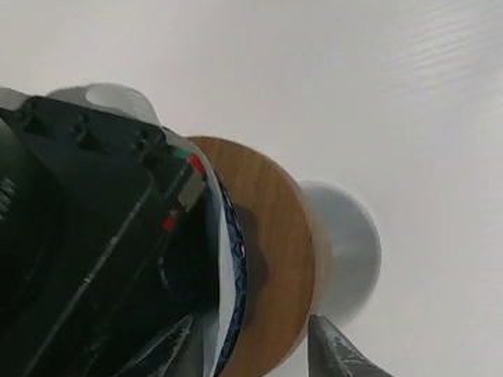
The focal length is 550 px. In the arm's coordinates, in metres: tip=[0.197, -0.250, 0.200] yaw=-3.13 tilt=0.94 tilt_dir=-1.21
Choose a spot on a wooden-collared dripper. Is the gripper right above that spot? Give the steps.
Wooden-collared dripper: at (271, 264)
Going straight down, the gripper lands at: (306, 311)
Offset right in the image ≈ -0.013 m
Offset up in the image ≈ 0.015 m
Image right, in the arm's axes = (cos(yaw), sin(yaw)) = (cos(-3.13), sin(-3.13)) = (-1.000, -0.012)
Image up, in the arm's axes = (-sin(yaw), cos(yaw)) = (0.012, -1.000)
Move = offset right × image right + offset up × image up = -0.013 × (-1.000, -0.012) + 0.015 × (0.012, -1.000) = (0.013, -0.015) m
Goal = tip + move = (0.197, -0.250) + (0.013, -0.015) = (0.210, -0.265) m
Length of the move = √(0.013² + (-0.015)²) = 0.01985 m
Lined up (within 0.02 m)? 0.01985 < 0.02, so yes
